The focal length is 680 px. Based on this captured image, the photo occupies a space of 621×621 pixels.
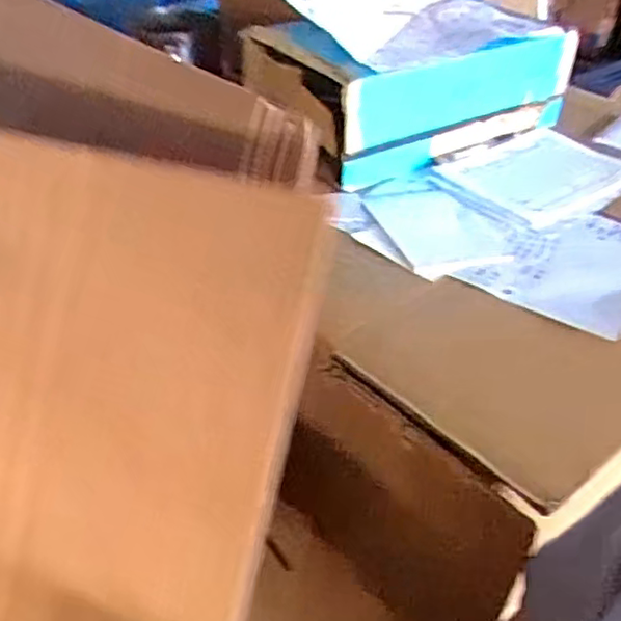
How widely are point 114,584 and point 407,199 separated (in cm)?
50.7

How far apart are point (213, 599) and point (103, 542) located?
0.081 metres

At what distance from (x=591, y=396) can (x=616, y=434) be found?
37 millimetres

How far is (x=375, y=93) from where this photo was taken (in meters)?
0.731

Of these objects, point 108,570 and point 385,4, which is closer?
point 108,570

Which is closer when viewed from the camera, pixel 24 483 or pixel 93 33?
pixel 24 483

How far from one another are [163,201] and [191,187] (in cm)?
2.0

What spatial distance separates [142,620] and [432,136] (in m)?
0.624

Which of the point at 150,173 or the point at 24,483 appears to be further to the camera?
the point at 24,483

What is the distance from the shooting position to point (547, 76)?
924 millimetres

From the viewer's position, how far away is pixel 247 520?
1.245ft

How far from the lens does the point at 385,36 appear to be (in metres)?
0.913

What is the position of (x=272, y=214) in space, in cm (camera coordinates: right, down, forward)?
(-2.1, -5.4, 38.1)

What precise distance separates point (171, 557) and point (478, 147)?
667 millimetres

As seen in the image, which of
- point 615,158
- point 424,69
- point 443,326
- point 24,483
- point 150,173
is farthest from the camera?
point 615,158

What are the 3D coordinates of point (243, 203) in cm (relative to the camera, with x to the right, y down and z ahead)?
(-3.8, -6.1, 38.2)

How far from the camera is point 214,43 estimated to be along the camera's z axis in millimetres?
933

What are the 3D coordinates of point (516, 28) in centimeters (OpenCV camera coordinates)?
(27.0, -36.9, 88.4)

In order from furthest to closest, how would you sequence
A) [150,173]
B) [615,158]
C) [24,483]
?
[615,158] → [24,483] → [150,173]

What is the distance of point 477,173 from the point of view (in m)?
0.815

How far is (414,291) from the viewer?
604 mm

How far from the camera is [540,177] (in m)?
0.838

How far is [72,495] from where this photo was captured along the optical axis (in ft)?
1.390
